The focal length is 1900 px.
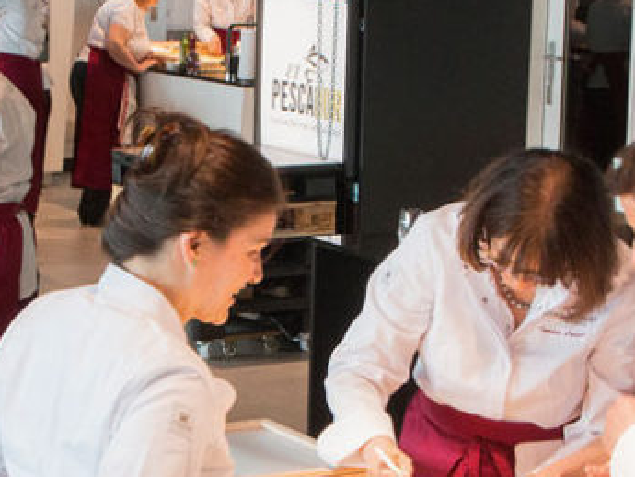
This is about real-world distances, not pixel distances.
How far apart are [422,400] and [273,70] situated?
11.9 ft

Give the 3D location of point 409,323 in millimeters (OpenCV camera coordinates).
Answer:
(168, 156, 3531)

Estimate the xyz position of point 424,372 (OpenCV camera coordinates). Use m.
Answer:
(0.20, 0.25, 3.63)

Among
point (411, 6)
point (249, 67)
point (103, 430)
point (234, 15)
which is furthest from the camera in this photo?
point (234, 15)

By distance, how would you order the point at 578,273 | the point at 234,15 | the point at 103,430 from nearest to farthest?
the point at 103,430 < the point at 578,273 < the point at 234,15

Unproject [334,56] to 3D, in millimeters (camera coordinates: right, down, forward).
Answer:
(55, -632, 6659)

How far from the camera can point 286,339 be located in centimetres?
830

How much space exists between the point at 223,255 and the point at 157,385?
26 centimetres

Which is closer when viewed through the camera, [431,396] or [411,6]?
[431,396]

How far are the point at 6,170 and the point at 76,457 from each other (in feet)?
10.8

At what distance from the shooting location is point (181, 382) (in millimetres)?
2355

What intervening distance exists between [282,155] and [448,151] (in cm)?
96

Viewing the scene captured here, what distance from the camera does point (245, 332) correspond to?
8.25 meters

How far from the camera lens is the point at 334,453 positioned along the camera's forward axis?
10.7 feet

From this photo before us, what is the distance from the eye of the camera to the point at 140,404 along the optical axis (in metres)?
2.33

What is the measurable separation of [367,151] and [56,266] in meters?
3.51

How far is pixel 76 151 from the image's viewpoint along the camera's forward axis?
11.0 meters

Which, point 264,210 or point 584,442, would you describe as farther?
point 584,442

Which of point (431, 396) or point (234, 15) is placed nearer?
point (431, 396)

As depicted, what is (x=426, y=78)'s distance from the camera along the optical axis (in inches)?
252

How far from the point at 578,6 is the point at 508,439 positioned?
6906 millimetres

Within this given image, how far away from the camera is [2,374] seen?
8.34 feet

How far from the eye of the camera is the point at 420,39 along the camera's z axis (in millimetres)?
6356
